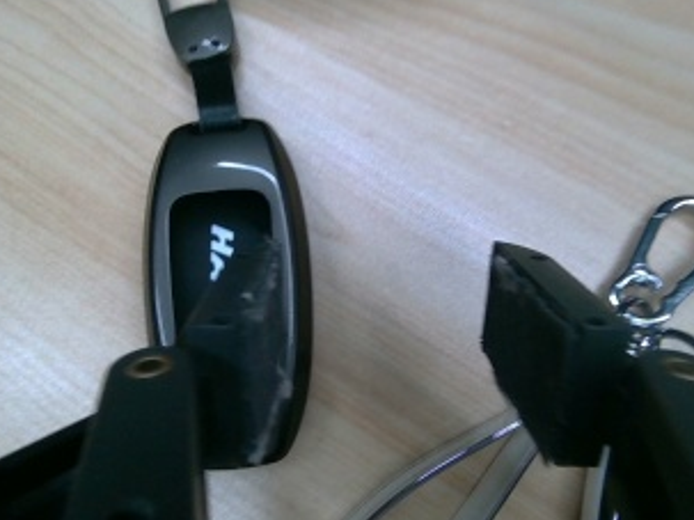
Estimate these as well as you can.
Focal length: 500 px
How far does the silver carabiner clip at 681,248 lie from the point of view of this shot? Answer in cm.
14.2 cm.
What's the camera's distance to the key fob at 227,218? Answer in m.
0.124 m.
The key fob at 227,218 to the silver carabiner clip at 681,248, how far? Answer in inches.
5.0 in.
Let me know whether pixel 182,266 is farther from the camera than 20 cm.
No.
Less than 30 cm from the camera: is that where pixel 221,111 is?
Yes.
